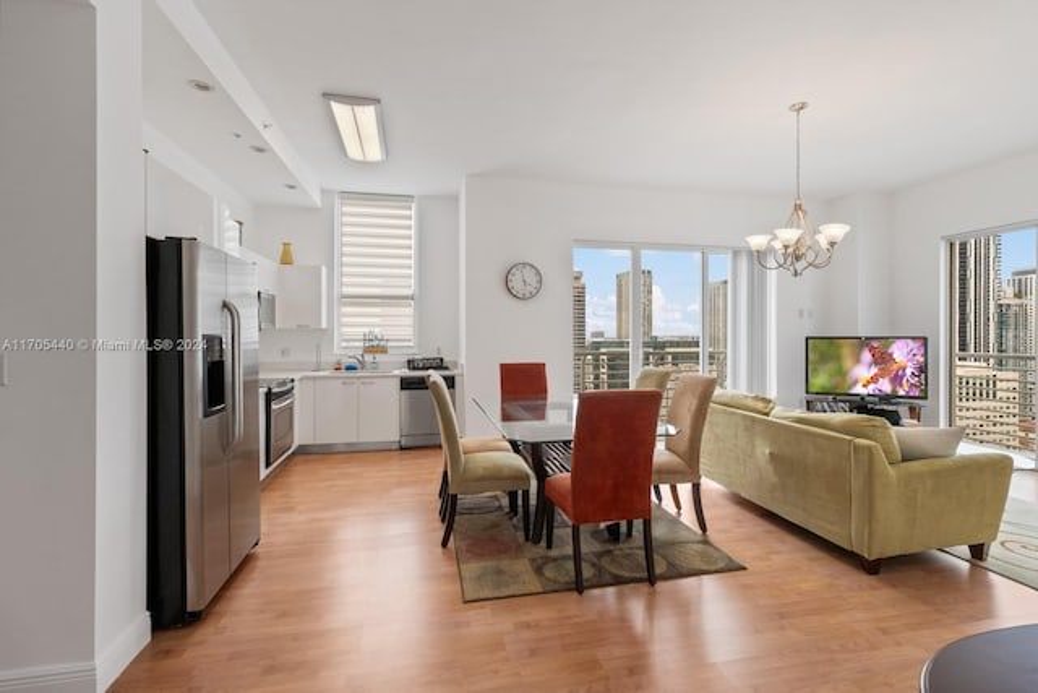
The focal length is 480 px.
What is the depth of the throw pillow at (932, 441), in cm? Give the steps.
Edges: (895, 438), (963, 435)
Physical size ≈ 37.0 cm
Size in pixels = √((963 - 895)² + (438 - 435)²) = 68 px
Depth = focal length × physical size / size in pixels = 480 × 37.0 / 68 = 261.2 cm
